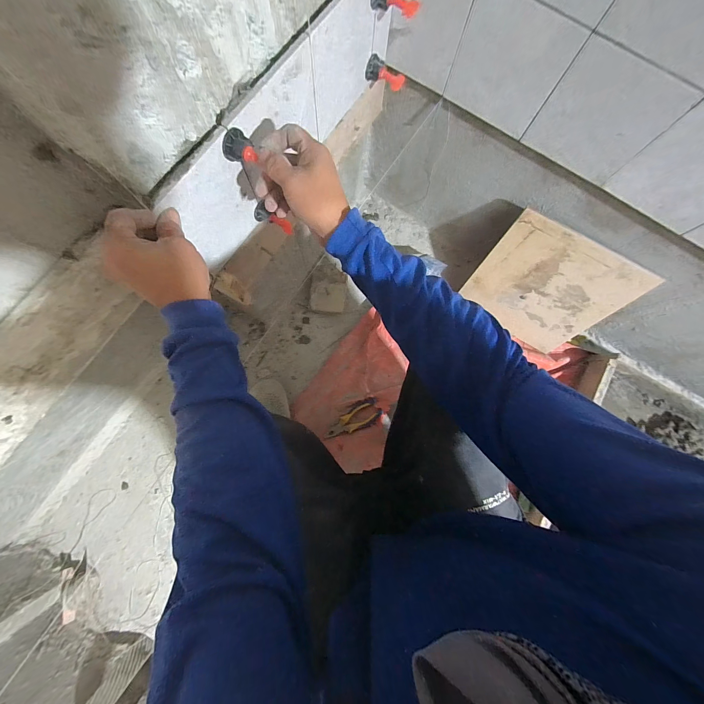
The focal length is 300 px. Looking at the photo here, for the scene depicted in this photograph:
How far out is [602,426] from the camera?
0.726 feet

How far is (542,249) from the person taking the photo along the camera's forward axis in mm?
633

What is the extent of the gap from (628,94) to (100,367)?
0.99m

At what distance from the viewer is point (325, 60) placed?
0.38 meters

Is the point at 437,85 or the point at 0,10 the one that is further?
the point at 437,85

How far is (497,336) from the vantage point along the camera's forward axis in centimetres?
29.8

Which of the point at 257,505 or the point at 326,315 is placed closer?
the point at 257,505

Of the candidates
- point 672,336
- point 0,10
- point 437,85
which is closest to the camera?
point 0,10

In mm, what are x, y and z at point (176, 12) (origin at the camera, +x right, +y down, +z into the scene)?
(-139, -270, 235)

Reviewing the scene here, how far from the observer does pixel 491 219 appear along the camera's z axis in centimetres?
70.2

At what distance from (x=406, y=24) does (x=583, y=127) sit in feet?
1.00

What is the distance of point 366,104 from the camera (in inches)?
21.33

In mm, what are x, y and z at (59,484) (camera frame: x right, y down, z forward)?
(-711, 321, 718)

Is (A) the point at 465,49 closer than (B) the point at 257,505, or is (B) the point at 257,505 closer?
(B) the point at 257,505

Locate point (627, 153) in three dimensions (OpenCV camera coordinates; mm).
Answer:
(401, -290, 431)

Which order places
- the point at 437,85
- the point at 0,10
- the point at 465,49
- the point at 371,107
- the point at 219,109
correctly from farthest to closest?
the point at 371,107 > the point at 437,85 > the point at 465,49 > the point at 219,109 > the point at 0,10

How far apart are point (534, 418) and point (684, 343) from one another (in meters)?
0.74

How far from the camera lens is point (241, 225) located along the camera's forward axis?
423 mm

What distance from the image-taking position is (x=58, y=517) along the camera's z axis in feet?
2.44

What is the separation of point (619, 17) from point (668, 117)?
0.14 metres

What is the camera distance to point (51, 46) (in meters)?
0.19

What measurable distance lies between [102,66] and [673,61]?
0.57m

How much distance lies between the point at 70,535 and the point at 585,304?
135.3 cm
